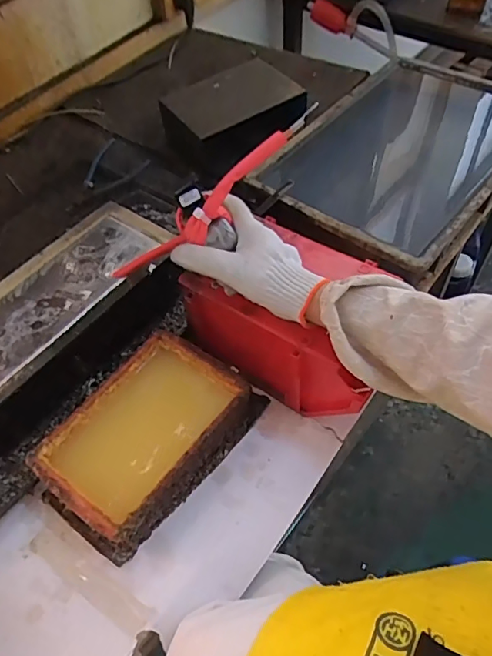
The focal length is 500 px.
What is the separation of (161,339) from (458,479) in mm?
1041

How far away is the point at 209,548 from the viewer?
48.2 centimetres

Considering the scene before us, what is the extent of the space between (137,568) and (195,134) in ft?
2.10

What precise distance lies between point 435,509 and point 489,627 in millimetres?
971

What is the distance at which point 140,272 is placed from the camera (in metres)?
0.59

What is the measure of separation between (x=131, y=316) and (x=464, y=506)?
1.06m

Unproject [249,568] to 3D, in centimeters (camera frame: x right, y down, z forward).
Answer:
(0.4, 23.7, 47.8)

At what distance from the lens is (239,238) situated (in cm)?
48.0

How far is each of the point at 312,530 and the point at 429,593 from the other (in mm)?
893

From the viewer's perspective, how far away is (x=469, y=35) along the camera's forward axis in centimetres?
122.4

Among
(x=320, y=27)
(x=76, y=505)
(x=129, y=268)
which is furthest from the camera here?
(x=320, y=27)

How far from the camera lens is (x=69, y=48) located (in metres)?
1.05

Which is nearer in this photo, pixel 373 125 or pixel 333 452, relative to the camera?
pixel 333 452

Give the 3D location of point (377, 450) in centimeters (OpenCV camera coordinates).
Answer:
(35.6, 33.1, 133.3)

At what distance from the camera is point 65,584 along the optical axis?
1.537 feet

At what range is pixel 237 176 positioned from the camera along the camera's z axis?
0.45m

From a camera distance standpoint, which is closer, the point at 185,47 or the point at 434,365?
the point at 434,365

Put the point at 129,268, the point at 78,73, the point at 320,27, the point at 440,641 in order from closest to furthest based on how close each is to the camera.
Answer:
the point at 440,641 → the point at 129,268 → the point at 78,73 → the point at 320,27

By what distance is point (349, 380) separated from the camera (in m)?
0.47

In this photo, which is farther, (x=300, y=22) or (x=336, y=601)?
(x=300, y=22)

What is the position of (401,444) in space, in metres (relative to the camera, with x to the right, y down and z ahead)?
(0.419, 0.315, 1.326)

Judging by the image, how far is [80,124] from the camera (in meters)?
1.00

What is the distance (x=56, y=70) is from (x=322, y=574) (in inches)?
50.19
